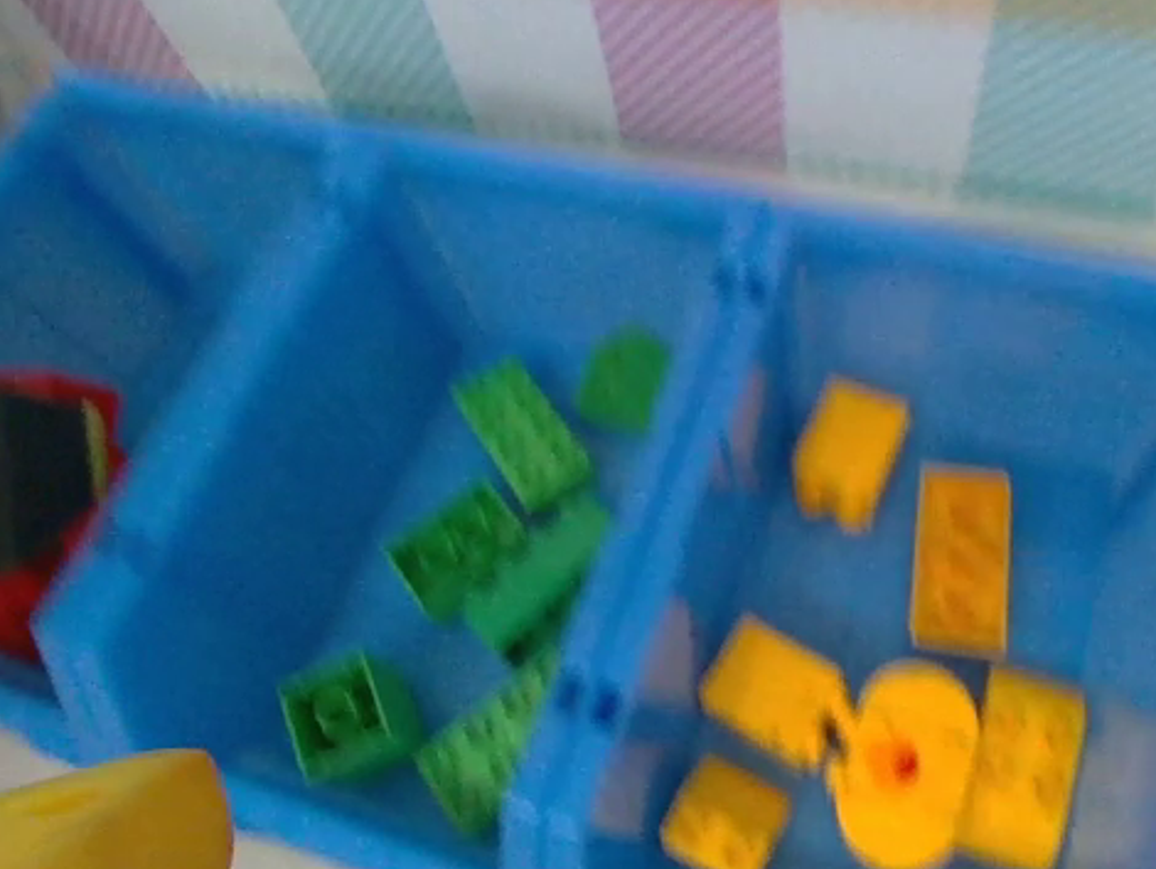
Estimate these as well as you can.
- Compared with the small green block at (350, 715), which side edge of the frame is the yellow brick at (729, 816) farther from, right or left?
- Left.
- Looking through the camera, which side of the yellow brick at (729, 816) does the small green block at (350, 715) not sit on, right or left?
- Right.
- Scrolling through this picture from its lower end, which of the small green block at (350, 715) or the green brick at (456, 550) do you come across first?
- The small green block.
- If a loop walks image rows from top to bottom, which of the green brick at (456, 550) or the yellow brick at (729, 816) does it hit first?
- The green brick.
